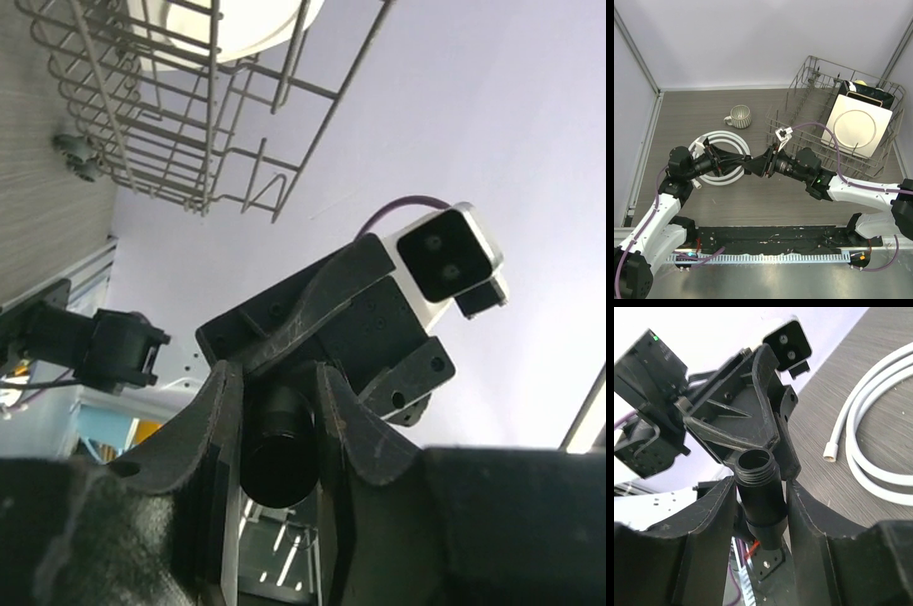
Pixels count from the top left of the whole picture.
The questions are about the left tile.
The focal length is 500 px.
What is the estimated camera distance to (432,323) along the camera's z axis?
27.3 centimetres

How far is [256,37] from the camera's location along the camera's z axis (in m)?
0.555

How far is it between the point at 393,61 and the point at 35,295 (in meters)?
0.600

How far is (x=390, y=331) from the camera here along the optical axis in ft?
0.825

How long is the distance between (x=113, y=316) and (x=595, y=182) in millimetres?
767

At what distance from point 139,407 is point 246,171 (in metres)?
0.461

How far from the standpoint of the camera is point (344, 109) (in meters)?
0.770

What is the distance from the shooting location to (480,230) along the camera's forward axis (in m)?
0.252

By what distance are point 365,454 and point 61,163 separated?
53.9 cm

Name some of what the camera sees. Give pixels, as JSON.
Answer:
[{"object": "black barrel", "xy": [279, 448]}]

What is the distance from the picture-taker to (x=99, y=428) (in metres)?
0.902

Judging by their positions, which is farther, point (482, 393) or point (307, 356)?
point (482, 393)

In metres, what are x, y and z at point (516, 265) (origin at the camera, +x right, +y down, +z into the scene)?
(0.366, -0.064, 0.856)

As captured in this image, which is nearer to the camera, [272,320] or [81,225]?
[272,320]

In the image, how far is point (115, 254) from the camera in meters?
0.833

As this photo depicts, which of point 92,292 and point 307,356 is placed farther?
point 92,292

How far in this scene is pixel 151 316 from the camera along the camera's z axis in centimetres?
87.2

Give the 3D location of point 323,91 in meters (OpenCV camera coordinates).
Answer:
(0.013, -0.133, 0.311)
